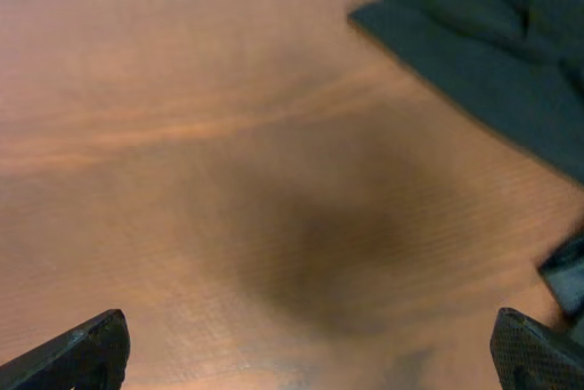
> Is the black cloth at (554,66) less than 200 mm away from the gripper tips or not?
nope
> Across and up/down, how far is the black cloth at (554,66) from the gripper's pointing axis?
right by 198 mm / up by 49 mm
